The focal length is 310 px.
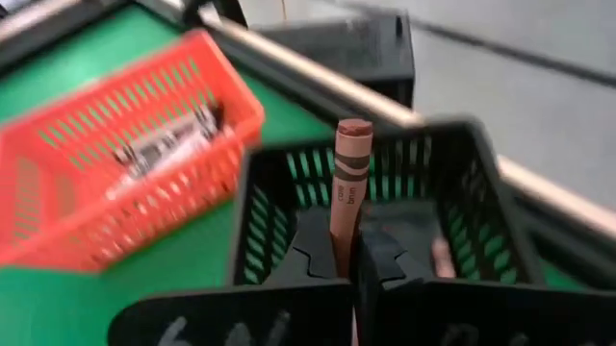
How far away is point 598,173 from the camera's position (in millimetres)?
1011

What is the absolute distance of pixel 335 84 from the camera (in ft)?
0.765

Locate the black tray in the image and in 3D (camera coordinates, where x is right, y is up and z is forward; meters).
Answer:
(423,192), at (0.062, -0.010, 0.172)

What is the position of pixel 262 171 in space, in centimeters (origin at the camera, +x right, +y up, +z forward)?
(-2.6, 0.2, 16.4)

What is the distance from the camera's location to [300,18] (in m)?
1.895

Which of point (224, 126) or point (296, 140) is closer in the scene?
point (296, 140)

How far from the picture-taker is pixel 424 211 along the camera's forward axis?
17.3cm

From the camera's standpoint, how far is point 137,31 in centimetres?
36.4

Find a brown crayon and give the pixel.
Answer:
(348, 178)

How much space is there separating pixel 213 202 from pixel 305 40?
65.9 cm

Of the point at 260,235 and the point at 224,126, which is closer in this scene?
the point at 260,235

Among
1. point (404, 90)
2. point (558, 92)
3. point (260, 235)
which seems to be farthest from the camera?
point (558, 92)

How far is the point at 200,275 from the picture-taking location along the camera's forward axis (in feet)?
0.620

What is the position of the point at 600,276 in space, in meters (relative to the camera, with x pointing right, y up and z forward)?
(0.128, -0.045, 0.137)

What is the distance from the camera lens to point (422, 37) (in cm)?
158.6

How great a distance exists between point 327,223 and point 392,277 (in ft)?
0.107

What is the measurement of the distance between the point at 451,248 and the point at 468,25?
5.846 ft

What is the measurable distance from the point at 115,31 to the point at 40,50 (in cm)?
8.9

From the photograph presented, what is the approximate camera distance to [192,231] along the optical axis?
0.204 meters
